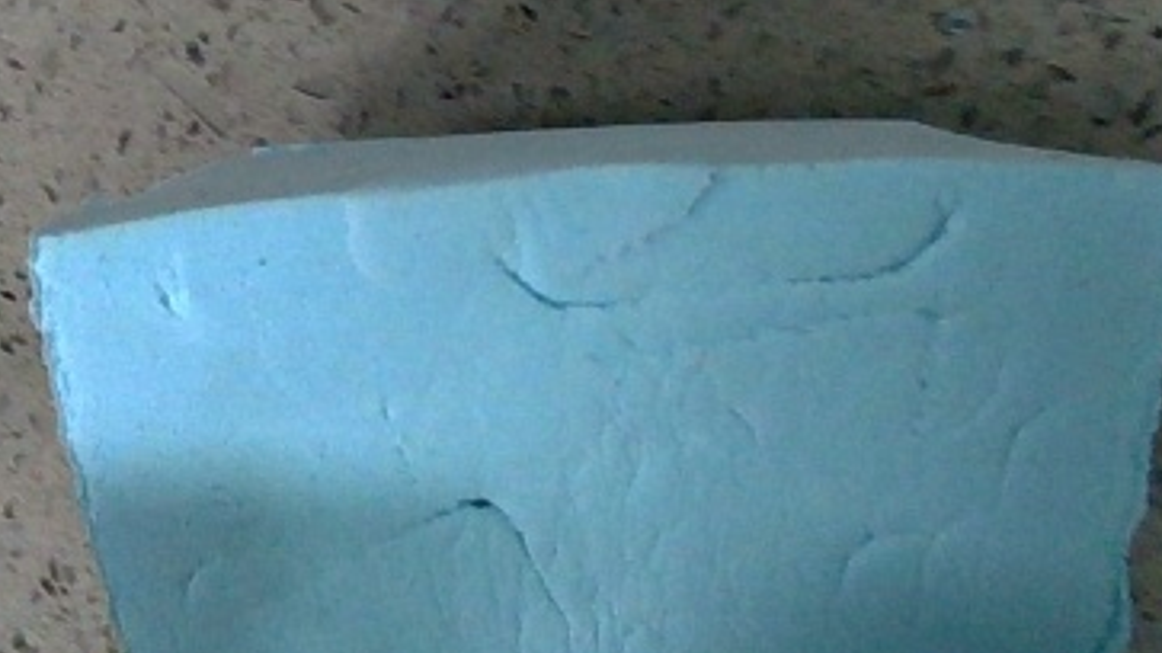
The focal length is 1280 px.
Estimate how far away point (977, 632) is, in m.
0.066
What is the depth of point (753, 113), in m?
0.126
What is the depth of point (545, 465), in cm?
6.7
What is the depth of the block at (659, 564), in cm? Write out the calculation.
Physical size ≈ 5.4 cm
Endpoints: (100, 564), (1125, 564)
Size in pixels = 1125 - 100 = 1025 px
Distance from the camera = focal length * physical size / size in pixels = 1280 * 5.4 / 1025 = 6.7 cm
